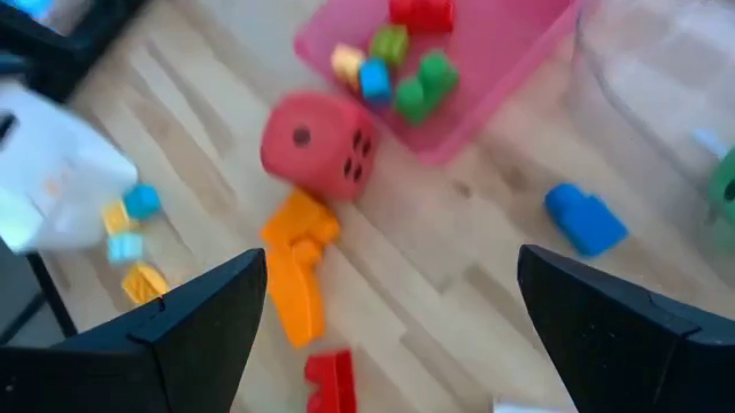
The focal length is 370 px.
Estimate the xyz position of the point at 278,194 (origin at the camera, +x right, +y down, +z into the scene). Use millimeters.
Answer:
(-96, -13, 408)

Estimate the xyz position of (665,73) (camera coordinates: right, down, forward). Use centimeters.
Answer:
(25.2, -11.2, 31.2)

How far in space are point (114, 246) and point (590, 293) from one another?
50.2 centimetres

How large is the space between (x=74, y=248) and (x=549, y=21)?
2.050ft

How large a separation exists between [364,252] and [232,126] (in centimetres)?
22.6

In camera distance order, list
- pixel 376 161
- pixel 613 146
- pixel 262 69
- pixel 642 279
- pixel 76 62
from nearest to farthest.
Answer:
pixel 642 279 < pixel 613 146 < pixel 376 161 < pixel 262 69 < pixel 76 62

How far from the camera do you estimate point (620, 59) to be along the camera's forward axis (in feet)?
1.07

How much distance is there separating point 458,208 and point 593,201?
108 mm

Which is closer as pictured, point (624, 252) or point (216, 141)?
point (624, 252)

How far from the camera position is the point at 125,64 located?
0.53 meters

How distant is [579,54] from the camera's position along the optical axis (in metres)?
0.34

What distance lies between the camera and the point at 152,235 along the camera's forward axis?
454mm

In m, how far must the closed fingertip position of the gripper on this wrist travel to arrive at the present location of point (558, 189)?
0.24

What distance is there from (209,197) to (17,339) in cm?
199.2

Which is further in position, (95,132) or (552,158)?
(95,132)

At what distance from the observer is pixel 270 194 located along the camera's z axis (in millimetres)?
412

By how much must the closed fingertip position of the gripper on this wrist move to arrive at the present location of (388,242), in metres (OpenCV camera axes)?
(0.011, 0.017, 0.252)

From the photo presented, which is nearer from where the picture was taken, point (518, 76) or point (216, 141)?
point (518, 76)

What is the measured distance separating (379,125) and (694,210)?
10.83 inches

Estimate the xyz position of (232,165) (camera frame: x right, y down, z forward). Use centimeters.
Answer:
(-15.6, -4.7, 43.5)

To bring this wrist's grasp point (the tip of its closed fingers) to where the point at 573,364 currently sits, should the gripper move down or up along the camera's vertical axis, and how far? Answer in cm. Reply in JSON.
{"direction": "down", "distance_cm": 1.9}

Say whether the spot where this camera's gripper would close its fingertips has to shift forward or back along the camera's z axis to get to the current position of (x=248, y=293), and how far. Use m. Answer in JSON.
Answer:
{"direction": "back", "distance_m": 0.019}

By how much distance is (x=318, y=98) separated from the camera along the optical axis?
0.32m

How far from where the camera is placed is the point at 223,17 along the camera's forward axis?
0.48m

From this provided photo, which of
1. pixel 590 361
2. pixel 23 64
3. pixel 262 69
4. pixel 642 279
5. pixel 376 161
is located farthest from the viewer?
pixel 23 64

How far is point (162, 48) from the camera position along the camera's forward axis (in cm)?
51.0

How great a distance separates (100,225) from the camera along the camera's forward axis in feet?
1.51
